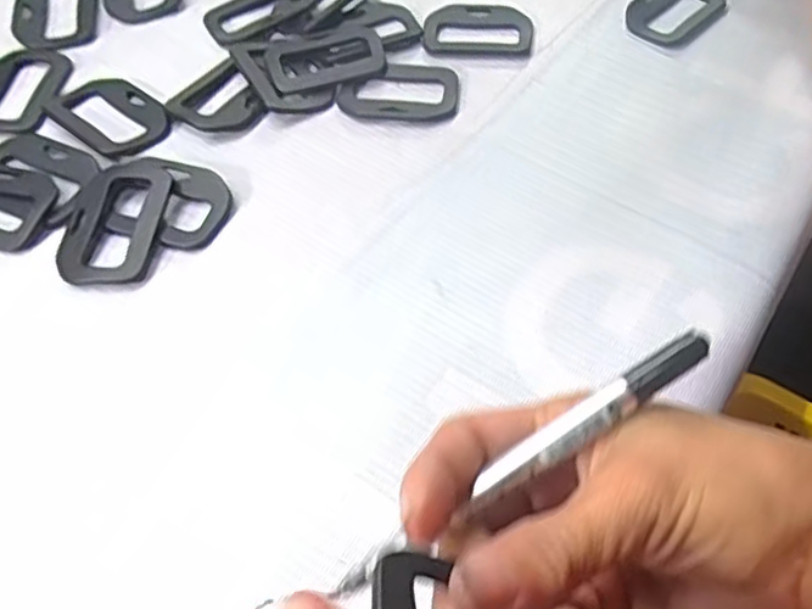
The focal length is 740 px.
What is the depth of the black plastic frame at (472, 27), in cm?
42.0
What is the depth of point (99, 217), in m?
0.324
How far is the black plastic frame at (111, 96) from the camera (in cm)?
37.1
